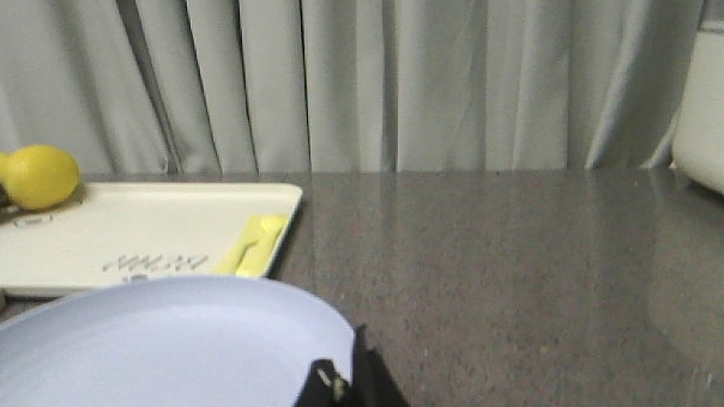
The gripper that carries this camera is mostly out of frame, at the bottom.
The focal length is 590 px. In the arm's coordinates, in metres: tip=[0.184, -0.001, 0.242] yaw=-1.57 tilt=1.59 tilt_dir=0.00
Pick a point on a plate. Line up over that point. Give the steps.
Plate: at (118, 406)
Where the gripper would land: below the image
Gap right in the image ≈ -0.131 m
Gap up in the image ≈ 0.175 m
Image right, in the arm's axes = (cos(yaw), sin(yaw)) = (cos(-1.57), sin(-1.57)) = (0.001, -1.000)
Image up, in the arm's axes = (-sin(yaw), cos(yaw)) = (1.000, 0.001)
Move = gap right * image right + gap up * image up = -0.131 * (0.001, -1.000) + 0.175 * (1.000, 0.001) = (0.175, 0.131) m
Target = tip + move = (0.184, -0.001) + (0.175, 0.131) = (0.359, 0.130) m
Distance to move = sqrt(0.175^2 + 0.131^2) = 0.219 m
Lined up before the move (within 0.02 m)? 0.219 >= 0.02, so no
